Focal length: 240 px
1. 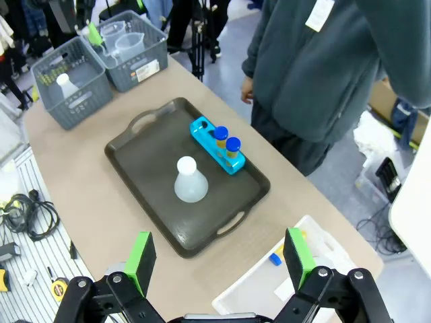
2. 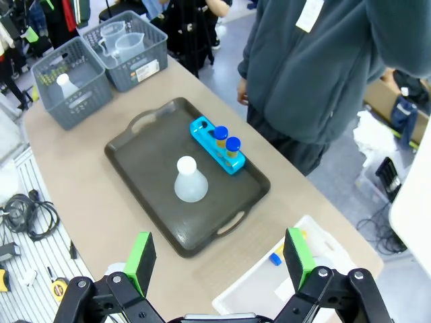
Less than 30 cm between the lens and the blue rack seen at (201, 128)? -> No.
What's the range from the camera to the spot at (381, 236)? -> 142.6 cm.
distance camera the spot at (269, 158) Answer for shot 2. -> 66.3 cm.
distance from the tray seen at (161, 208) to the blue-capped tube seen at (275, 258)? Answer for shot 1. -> 30.2 cm.
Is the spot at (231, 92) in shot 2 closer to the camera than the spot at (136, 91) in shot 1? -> No.
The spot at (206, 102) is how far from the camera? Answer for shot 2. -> 74.2 cm.
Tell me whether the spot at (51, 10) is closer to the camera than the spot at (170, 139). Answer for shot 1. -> No.
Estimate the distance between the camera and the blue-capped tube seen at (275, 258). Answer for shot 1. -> 53.7 cm.
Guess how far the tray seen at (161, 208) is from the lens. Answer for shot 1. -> 59.4 cm.
